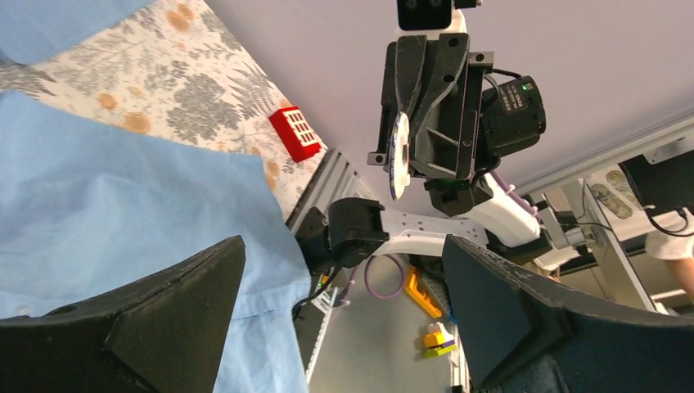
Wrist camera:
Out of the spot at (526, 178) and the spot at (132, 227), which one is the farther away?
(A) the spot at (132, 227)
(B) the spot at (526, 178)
(B) the spot at (526, 178)
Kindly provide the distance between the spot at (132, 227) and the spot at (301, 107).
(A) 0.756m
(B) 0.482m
(B) 0.482m
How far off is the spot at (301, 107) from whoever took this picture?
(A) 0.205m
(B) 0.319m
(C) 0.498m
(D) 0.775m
(D) 0.775m
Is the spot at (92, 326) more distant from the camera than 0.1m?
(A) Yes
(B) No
(B) No
